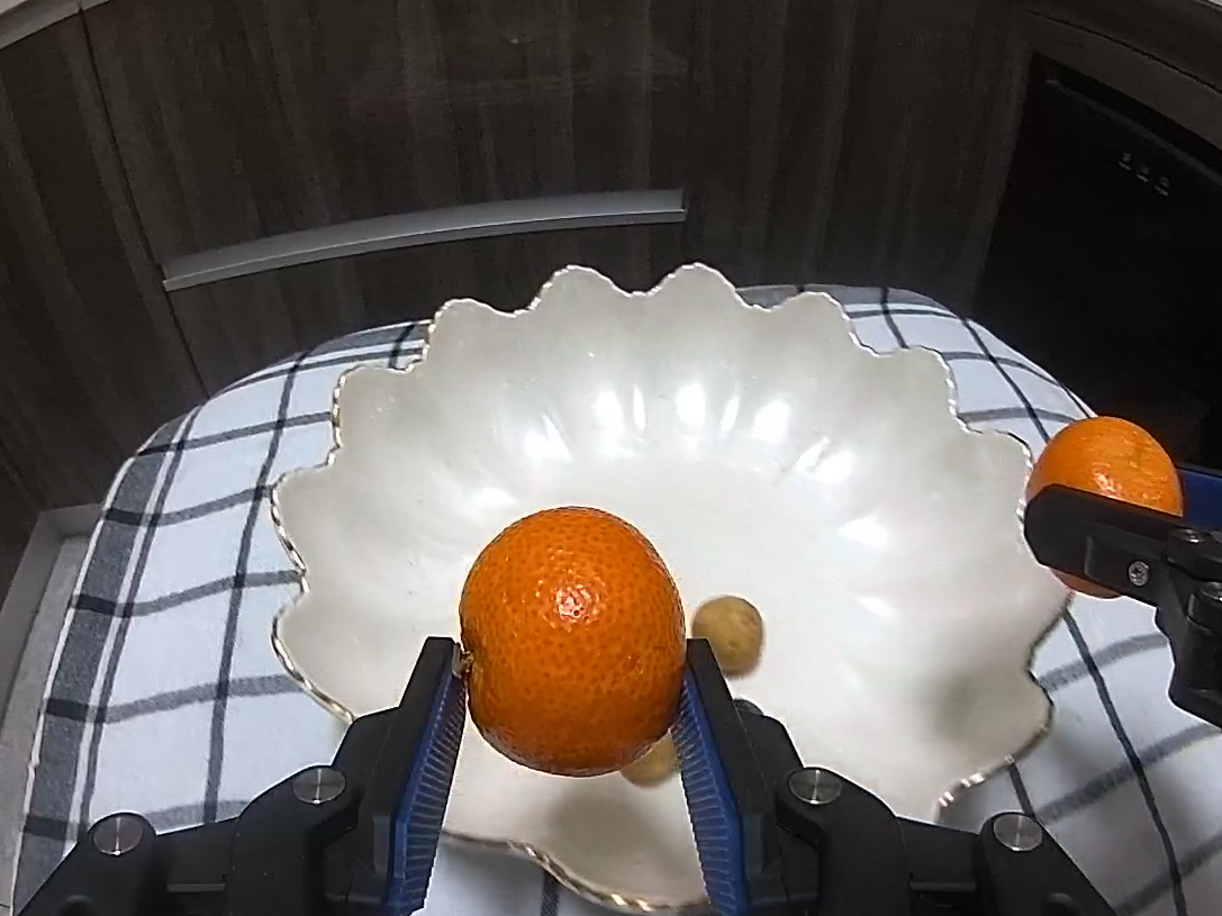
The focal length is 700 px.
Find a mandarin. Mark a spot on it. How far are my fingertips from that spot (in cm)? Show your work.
Where the fingertips would meet: pixel (563, 661), depth ~ 13.1 cm
Mandarin: pixel (571, 640), depth ~ 9.5 cm
Ahead = object depth - fingertip depth = 9.5 - 13.1 = -3.6 cm
Right of the fingertips ~ 0.1 cm
Down from the fingertips ~ -1.3 cm
Total distance = sqrt(ahead**2 + right**2 + down**2) = sqrt((-3.6)**2 + 0.1**2 + (-1.3)**2) = 3.8 cm
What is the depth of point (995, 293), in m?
0.713
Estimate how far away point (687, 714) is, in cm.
9.9
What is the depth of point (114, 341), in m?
0.687
